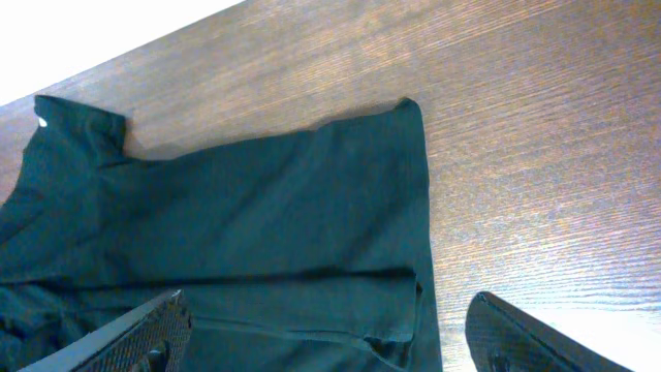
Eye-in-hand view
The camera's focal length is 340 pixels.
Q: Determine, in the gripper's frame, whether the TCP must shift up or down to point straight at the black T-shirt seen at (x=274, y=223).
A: down
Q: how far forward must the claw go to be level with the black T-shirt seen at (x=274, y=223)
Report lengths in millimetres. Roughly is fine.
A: 232mm
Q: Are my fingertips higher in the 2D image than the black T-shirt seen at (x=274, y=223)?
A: no
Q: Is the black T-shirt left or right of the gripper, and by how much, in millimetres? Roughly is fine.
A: left 57mm
